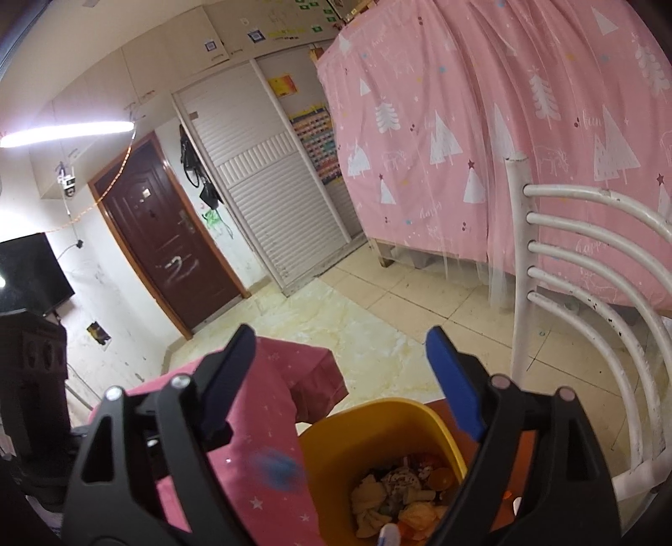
Prompt: I'm trying to figure out if the spot at pixel x=429, y=91 or the spot at pixel x=446, y=221 is closer to the camera. Which?
Response: The spot at pixel x=429, y=91

Prompt: Which is farther from the spot the photo was taken from, the spot at pixel x=147, y=322 or the spot at pixel x=363, y=412?
Response: The spot at pixel x=147, y=322

Prompt: Compute the depth of the spot at pixel x=355, y=215 in camera coordinates. [m]
Response: 2.33 m

Prompt: Compute the norm of the vector from the spot at pixel x=355, y=215 to the spot at pixel x=363, y=412. [m]
Response: 2.13 m

Prompt: Tell me the distance between the spot at pixel x=446, y=221 and the spot at pixel x=165, y=101. [m]
Response: 2.20 m

